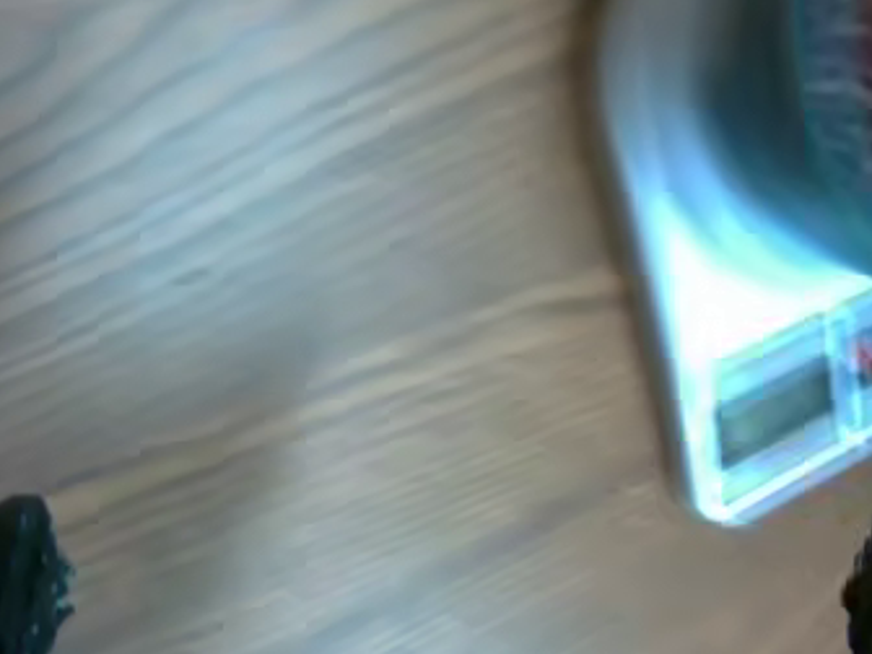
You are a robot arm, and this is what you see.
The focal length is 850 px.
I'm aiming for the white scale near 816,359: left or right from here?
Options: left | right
right
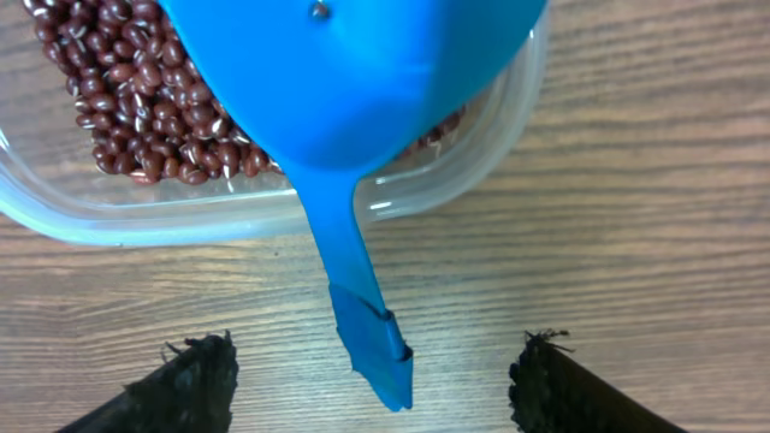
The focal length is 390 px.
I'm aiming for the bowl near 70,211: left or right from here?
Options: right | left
left
